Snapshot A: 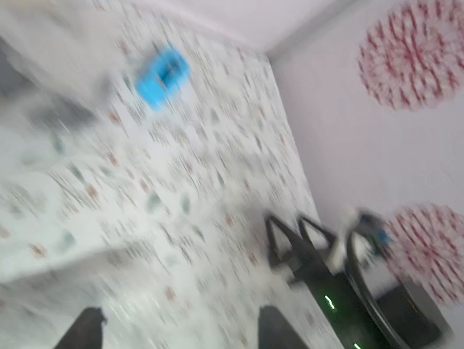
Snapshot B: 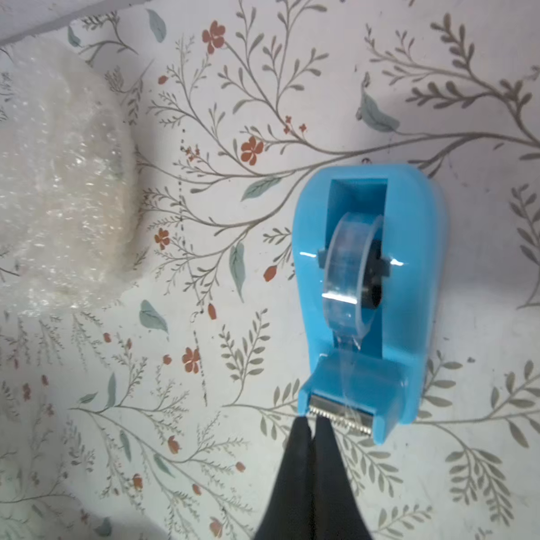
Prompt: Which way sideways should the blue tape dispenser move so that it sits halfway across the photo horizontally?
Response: left

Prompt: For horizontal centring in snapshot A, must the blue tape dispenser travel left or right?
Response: right

